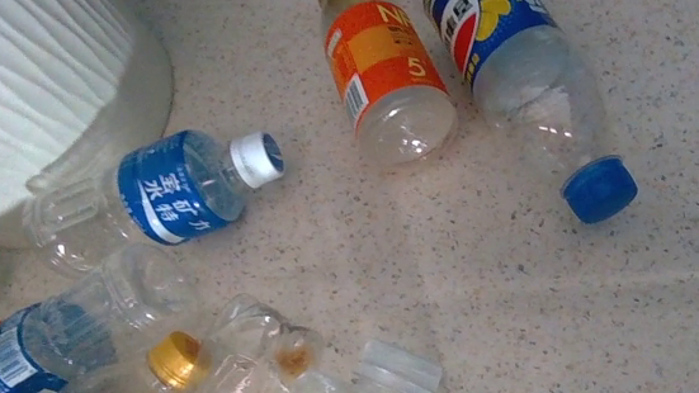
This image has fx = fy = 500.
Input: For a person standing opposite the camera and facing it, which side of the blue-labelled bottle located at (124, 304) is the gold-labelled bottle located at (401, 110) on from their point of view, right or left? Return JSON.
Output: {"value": "left"}
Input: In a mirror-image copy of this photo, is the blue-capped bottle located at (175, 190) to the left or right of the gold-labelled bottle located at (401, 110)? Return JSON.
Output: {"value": "right"}
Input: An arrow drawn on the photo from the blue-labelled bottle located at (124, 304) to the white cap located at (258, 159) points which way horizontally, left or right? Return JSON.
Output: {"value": "right"}
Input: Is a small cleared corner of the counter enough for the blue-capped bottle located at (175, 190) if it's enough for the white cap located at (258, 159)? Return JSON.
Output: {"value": "no"}
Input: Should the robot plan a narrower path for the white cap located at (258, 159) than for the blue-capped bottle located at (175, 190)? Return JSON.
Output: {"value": "yes"}
